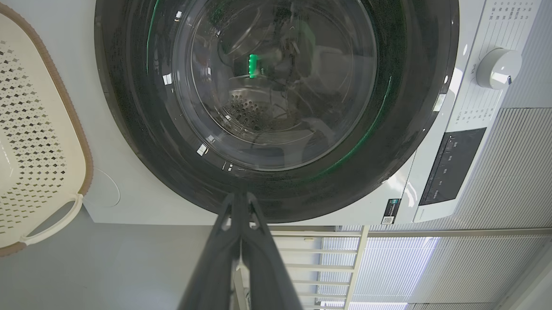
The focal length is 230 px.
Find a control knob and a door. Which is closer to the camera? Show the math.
Control knob: at (497, 68), depth ≈ 26.5 cm
Door: at (399, 135), depth ≈ 30.2 cm
Depths: 26.5 < 30.2
Closer: control knob
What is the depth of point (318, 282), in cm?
156.2
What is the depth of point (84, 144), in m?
0.384
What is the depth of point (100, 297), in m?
0.557
